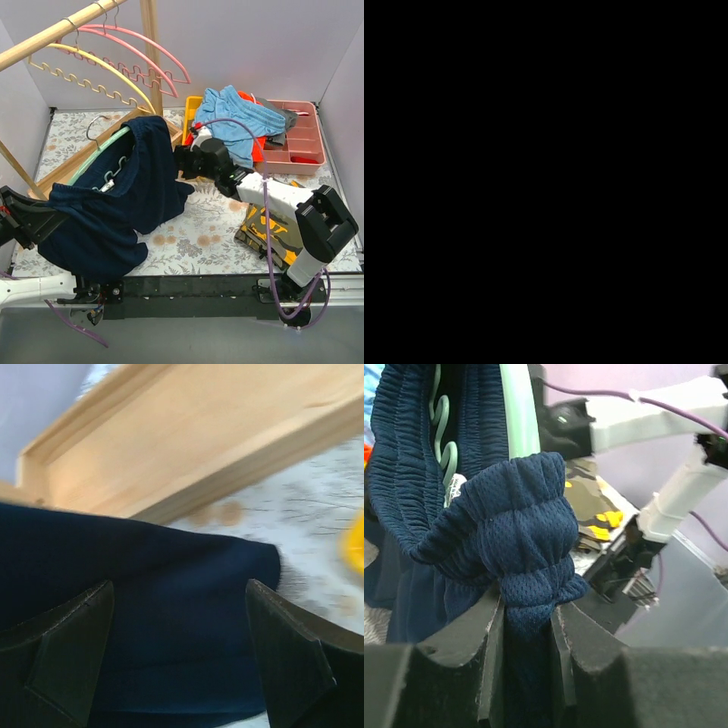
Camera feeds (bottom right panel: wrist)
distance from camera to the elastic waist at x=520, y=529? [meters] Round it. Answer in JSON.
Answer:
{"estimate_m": 0.11}
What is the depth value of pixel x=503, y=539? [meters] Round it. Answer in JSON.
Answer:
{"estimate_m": 0.11}
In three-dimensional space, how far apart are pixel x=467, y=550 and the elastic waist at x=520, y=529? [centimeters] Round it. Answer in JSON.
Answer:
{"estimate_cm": 3}
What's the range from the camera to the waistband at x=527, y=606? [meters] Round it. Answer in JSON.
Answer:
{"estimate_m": 0.11}
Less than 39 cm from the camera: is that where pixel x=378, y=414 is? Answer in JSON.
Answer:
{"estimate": true}
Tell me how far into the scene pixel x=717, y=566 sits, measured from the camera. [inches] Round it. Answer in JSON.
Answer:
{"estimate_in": 39}
